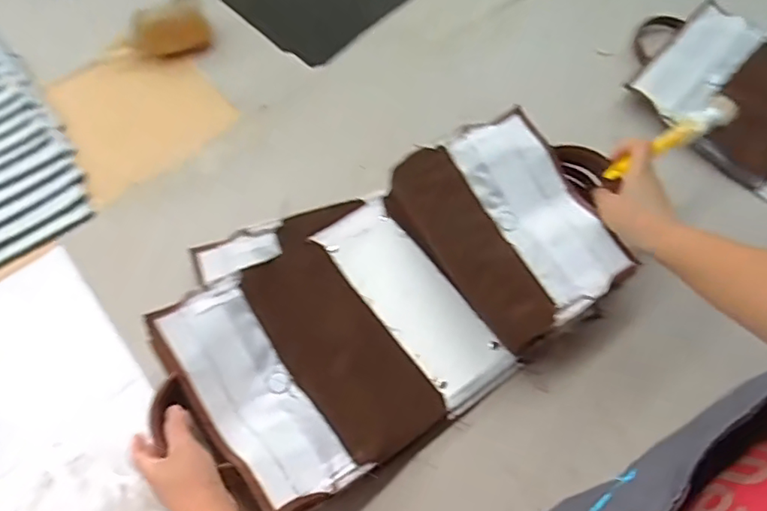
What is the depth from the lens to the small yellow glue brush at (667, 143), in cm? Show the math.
Edge pixels: (603, 180), (734, 104)
Actual size across the line of sight ~ 15.7 cm
Apparent size = sqrt((734 - 603)**2 + (180 - 104)**2) = 151 px
Focal length ~ 550 px
Distance from the camera = focal length * actual size / apparent size = 550 * 15.7 / 151 = 57.2 cm
